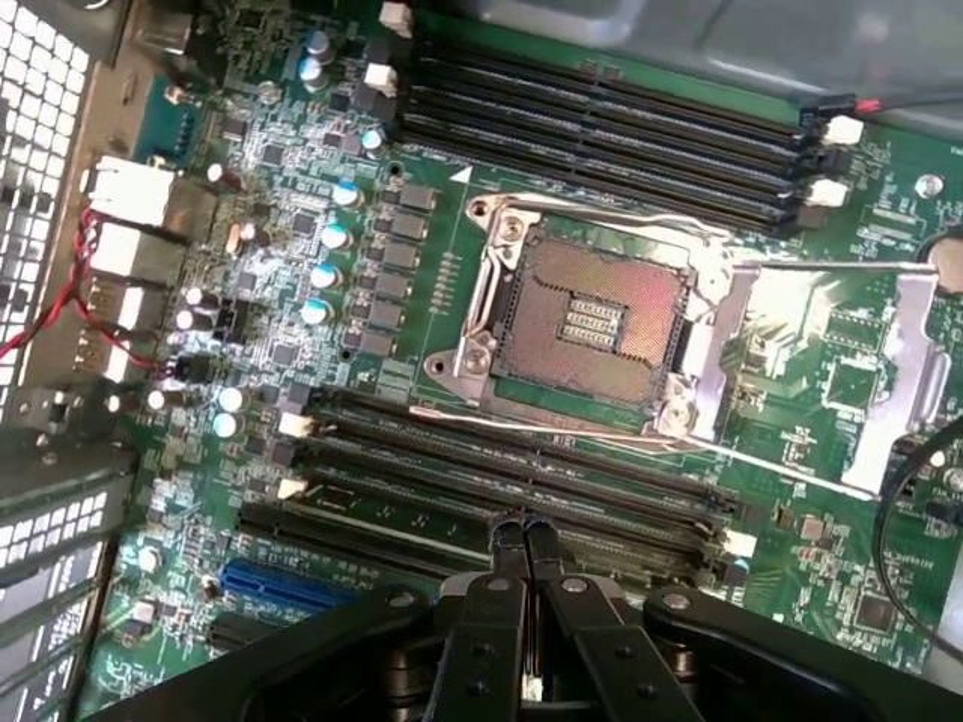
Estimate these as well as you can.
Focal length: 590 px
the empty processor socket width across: 6 cm
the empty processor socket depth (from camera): 20 cm
